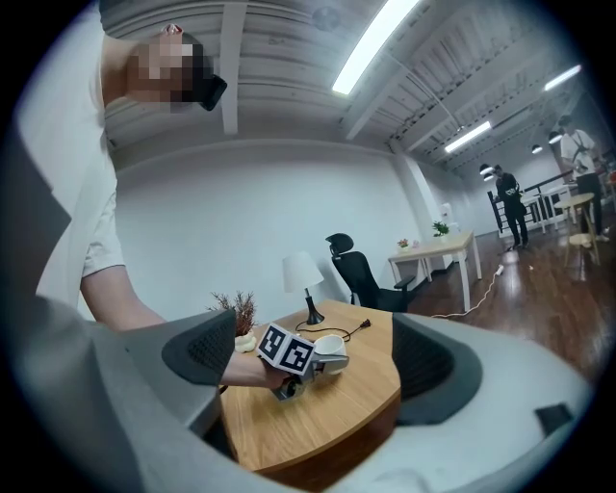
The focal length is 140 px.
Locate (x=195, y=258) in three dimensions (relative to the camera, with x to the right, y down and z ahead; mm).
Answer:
(-1037, 132, 1115)

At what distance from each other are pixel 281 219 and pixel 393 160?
256.2 cm

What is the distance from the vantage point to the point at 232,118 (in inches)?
43.41

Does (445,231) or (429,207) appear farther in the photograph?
(429,207)

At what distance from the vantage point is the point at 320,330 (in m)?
0.567

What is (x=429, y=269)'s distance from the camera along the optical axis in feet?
6.842

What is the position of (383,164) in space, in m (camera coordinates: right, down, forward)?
(1.331, -1.453, 2.283)

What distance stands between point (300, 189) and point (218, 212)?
35.97 inches

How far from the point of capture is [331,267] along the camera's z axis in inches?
60.40

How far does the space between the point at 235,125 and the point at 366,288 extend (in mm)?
2029

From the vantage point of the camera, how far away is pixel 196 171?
1219mm

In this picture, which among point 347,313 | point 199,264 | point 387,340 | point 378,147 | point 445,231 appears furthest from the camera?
point 378,147

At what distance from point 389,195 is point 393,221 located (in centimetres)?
45.4

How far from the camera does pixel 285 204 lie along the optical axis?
58.95 inches

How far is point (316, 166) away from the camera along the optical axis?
5.699ft

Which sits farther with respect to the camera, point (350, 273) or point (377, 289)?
point (350, 273)

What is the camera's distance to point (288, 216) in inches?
58.43

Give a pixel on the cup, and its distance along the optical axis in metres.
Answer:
[329,344], 0.336 metres
